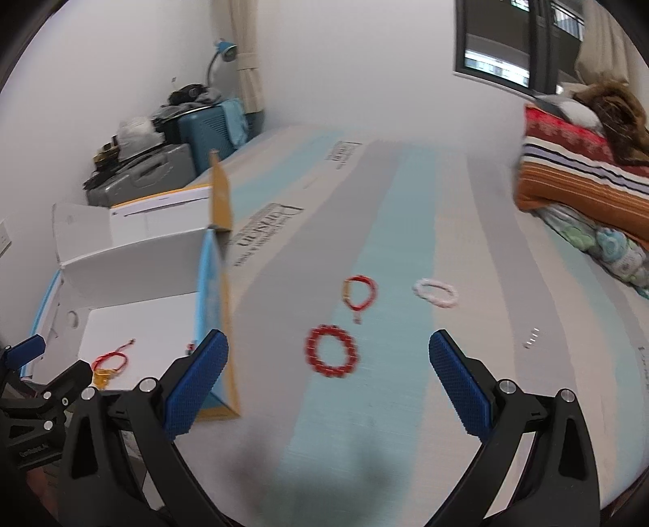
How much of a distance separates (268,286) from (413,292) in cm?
24.4

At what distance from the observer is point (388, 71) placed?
2.876 feet

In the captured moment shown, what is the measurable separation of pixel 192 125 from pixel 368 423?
1.139m

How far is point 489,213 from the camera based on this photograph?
0.660 m

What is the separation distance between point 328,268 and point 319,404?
246mm

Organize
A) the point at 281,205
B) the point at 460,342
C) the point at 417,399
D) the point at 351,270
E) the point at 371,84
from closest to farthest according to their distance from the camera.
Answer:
1. the point at 417,399
2. the point at 460,342
3. the point at 351,270
4. the point at 281,205
5. the point at 371,84

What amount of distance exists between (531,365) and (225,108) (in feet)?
4.537

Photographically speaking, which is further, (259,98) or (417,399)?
(259,98)

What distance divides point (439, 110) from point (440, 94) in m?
0.080

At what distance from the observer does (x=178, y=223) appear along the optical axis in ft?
1.670

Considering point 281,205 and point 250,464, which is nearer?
point 250,464

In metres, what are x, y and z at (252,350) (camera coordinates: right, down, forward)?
(-0.108, 0.119, 0.319)

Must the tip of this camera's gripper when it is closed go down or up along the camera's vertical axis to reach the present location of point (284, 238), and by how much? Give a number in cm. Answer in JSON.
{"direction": "up", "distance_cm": 9.3}

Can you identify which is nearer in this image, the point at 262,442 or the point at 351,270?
the point at 262,442

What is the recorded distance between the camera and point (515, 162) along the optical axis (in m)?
0.911

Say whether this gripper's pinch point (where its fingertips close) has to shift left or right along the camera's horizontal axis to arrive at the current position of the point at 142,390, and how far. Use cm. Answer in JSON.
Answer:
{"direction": "left", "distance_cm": 6.2}

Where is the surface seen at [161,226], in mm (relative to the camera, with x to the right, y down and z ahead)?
(-409, -91, 496)

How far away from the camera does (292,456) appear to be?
8.47 inches

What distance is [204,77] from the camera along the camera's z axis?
3.125 feet

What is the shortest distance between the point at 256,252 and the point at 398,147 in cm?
85.7

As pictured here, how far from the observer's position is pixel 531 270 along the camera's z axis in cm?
45.7

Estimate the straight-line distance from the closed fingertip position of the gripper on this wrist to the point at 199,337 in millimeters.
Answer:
144

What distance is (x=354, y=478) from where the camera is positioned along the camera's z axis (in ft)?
0.644

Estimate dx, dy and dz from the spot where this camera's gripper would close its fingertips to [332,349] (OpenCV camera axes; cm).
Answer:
(0.0, 7.8, 19.5)

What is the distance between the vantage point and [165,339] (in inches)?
12.21

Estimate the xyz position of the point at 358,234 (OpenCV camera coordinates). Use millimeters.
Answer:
(59, -64, 539)

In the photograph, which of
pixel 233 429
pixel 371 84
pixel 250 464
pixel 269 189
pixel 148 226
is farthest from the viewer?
pixel 371 84
